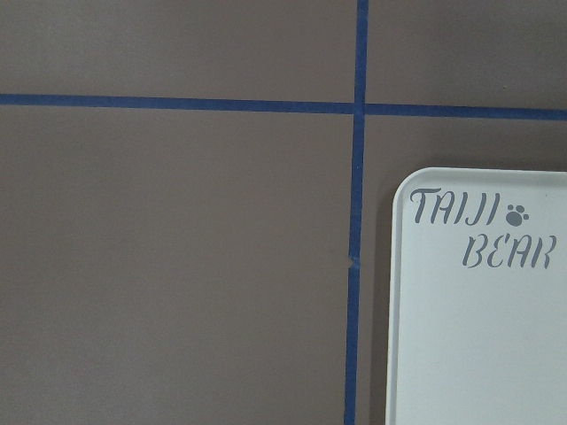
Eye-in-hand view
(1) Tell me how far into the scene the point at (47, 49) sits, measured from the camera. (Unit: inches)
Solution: 14.5 inches
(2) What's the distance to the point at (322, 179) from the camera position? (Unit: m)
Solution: 0.365 meters
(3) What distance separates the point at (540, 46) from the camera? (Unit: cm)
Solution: 36.0 centimeters
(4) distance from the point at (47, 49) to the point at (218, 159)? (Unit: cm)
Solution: 18.4 centimeters
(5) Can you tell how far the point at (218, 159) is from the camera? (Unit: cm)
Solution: 36.6 centimeters
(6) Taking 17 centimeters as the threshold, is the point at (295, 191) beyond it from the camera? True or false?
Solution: true
